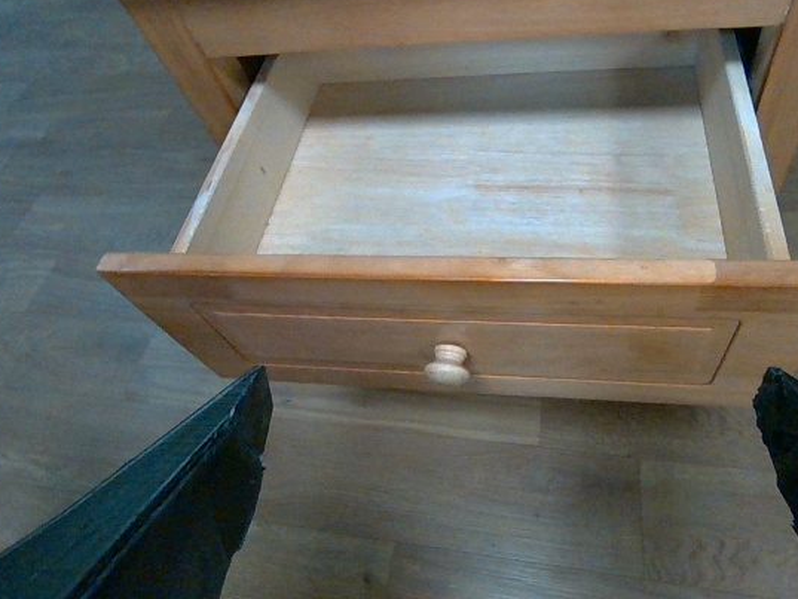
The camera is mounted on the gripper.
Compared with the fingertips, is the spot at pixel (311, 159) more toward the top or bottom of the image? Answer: Top.
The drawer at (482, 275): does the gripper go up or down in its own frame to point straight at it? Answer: Down.
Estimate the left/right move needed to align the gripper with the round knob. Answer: Left by 1.1 centimetres.
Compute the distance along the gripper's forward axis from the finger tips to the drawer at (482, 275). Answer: 16.3 centimetres.
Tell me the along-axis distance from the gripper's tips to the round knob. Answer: 18.3 centimetres.
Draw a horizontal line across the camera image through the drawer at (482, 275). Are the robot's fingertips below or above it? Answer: Below.
